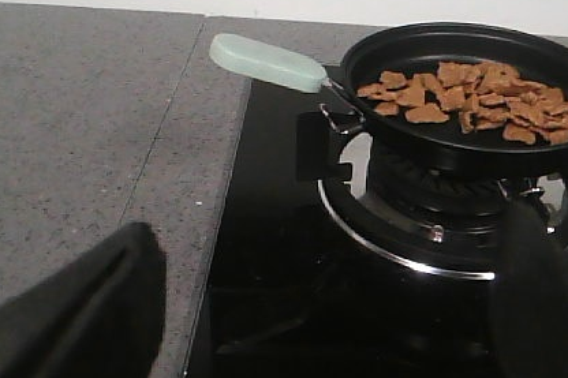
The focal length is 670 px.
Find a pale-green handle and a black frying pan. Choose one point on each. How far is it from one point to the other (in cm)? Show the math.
Pale-green handle: pixel (249, 57), depth ≈ 34.6 cm
Black frying pan: pixel (413, 48), depth ≈ 46.7 cm
Offset across the image ≈ 9.9 cm
Depth offset = 46.7 − 34.6 = 12.1 cm
Total distance = √(offset across the image² + depth offset²) = √(9.9² + 12.1²) = 15.6 cm
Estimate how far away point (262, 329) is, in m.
0.342
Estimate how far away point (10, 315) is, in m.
0.079
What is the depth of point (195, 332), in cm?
33.8
